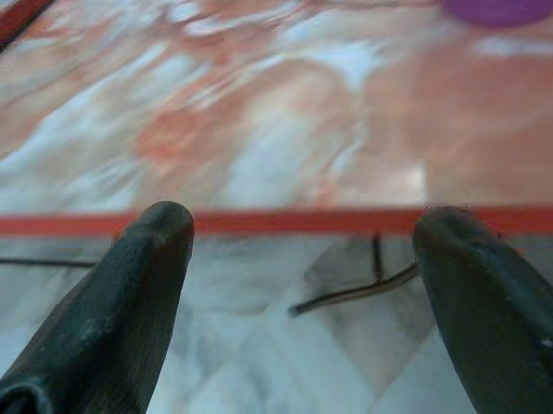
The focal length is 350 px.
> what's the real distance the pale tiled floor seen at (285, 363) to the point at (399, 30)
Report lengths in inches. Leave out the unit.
29.1
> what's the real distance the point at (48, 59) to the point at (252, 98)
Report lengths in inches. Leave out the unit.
6.7
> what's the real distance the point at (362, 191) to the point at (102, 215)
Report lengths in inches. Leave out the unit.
4.2
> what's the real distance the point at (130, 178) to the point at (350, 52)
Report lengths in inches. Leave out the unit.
5.0
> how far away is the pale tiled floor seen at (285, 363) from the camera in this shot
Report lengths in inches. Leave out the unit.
30.3
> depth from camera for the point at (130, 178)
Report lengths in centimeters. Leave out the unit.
15.5
